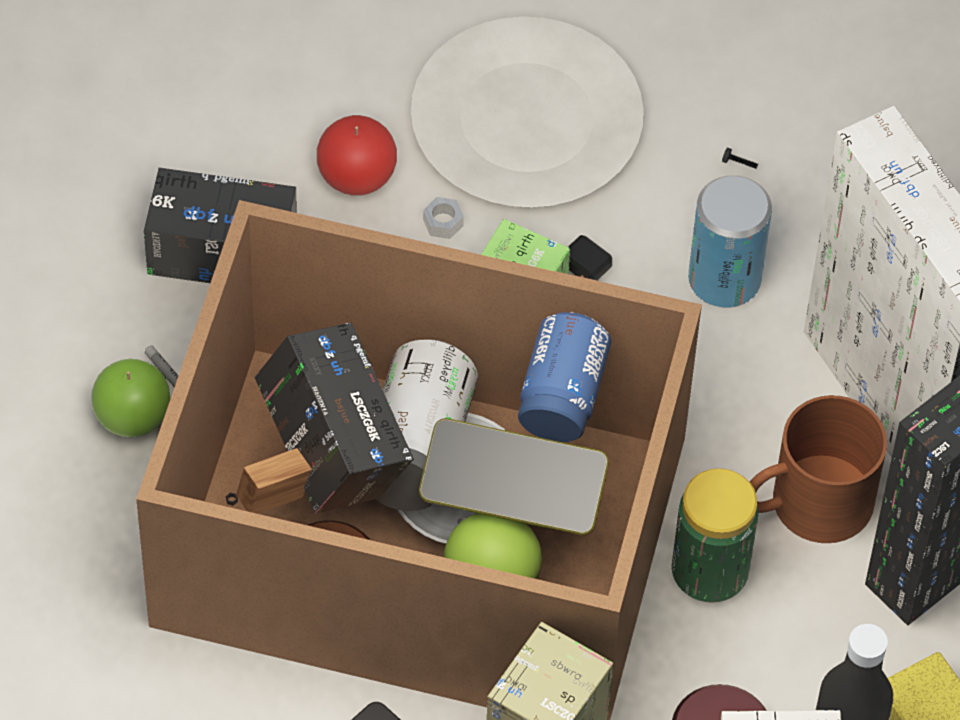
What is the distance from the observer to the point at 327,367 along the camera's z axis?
338.6cm

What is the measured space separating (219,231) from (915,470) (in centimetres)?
68.3

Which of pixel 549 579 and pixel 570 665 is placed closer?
pixel 570 665

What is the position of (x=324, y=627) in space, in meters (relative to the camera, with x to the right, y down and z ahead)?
(-0.129, 0.222, 3.418)

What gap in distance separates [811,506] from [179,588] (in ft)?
1.78

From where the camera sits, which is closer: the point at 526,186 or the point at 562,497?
the point at 562,497

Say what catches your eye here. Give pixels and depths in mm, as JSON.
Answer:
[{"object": "jar", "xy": [563, 376], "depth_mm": 3388}, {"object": "plate", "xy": [527, 111], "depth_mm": 3784}]

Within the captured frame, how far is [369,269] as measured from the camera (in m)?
3.48

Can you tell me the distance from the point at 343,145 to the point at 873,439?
551 mm

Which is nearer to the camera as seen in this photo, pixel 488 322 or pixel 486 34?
pixel 488 322

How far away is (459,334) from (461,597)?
30.7 centimetres

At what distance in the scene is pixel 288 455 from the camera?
3396 millimetres

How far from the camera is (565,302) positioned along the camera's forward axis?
11.317 ft

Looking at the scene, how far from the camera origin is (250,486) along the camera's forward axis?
337.8cm

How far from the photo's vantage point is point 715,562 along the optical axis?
345.7 centimetres

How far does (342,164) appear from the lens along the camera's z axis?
3.69 metres

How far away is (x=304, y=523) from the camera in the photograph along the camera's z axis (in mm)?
3552

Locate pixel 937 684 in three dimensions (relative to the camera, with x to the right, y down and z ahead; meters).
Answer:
(0.383, 0.272, 3.444)
